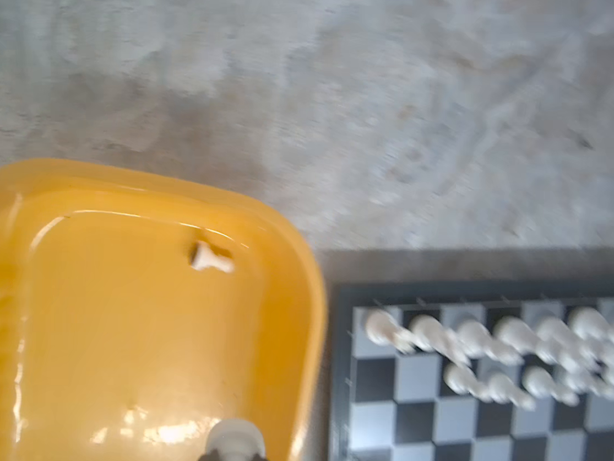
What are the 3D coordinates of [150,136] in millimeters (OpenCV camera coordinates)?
(-90, -50, 199)

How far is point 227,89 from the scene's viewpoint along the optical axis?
0.213 metres

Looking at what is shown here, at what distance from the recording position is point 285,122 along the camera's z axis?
0.740 ft

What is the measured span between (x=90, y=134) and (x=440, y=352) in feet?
0.782

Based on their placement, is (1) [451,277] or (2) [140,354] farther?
(1) [451,277]

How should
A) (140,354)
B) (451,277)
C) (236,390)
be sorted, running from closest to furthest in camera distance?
(140,354) < (236,390) < (451,277)

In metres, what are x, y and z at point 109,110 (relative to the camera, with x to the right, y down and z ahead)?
(-0.110, -0.062, 0.191)

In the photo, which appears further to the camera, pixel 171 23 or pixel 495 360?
pixel 495 360

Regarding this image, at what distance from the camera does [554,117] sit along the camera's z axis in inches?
11.24

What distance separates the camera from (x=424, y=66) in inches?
9.97

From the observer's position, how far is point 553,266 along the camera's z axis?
29.4 centimetres

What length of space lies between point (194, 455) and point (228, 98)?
0.667 feet

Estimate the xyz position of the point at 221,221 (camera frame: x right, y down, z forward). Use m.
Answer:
(-0.051, -0.004, 0.210)

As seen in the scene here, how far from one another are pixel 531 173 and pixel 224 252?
0.684 ft

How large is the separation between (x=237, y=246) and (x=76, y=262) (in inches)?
3.62

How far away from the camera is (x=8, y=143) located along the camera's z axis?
17.3cm

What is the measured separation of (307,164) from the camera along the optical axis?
0.231 metres

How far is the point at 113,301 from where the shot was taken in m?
0.192

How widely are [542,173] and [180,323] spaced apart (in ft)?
0.828

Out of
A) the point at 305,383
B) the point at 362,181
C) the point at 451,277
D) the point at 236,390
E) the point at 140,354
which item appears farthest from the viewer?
the point at 451,277

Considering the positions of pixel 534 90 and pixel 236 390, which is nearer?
pixel 236 390

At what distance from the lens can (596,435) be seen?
11.32 inches

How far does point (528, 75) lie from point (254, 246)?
0.202 meters
